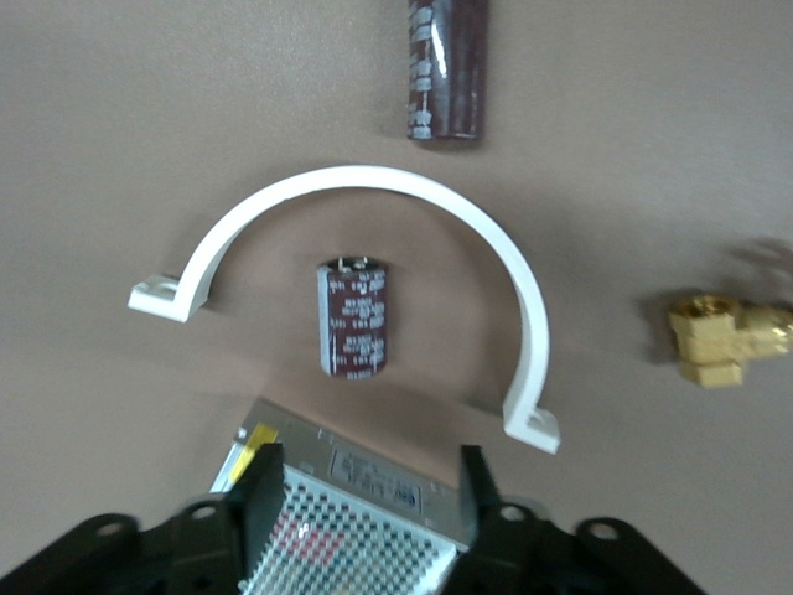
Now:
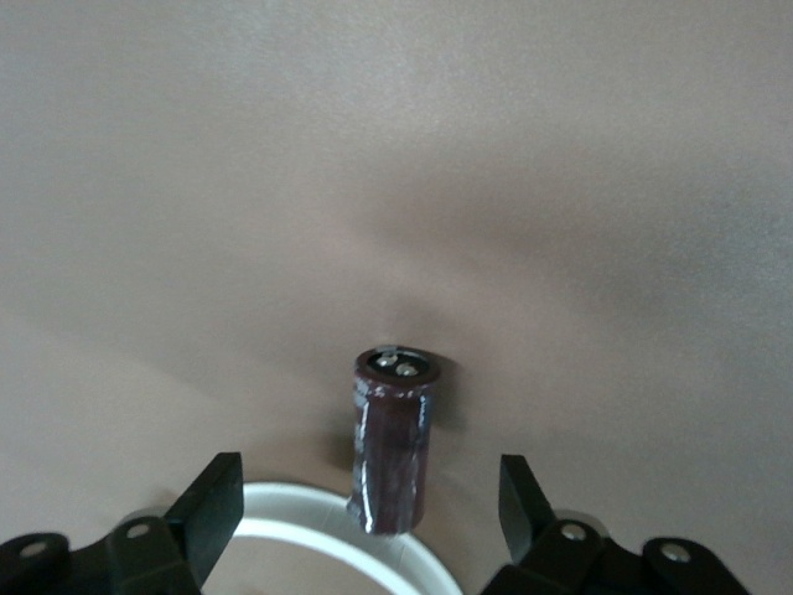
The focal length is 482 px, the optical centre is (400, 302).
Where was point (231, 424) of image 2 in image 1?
[269, 104]
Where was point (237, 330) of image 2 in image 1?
out of view
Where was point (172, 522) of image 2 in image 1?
on the gripper
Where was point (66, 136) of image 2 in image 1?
out of view
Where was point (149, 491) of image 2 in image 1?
[180, 215]
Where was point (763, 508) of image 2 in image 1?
[774, 84]
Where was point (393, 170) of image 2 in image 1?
out of view
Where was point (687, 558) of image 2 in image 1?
on the gripper
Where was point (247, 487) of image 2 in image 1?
[292, 175]
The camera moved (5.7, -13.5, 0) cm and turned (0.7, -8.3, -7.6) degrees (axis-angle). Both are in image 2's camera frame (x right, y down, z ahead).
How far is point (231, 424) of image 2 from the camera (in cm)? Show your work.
Match in image 1: (269, 104)
Lens distortion: small
With the camera's turn undone = (269, 104) rotated by (-0.7, 8.3, 7.6) degrees = (368, 105)
Disparity in y = 105 - 424 = -319 px
Pixels from centre = 105 - 302 = -197 px
Depth = (focal length * move down - pixels from centre * move ahead) / disparity = (482 * (-13.5) - (-197) * 0) / (-319) = (-6507 - 0) / (-319) = -6507 / (-319) = 20.4 cm
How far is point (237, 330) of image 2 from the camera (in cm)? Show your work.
Match in image 1: out of view, so can't triangulate
Depth ≈ 18.7 cm
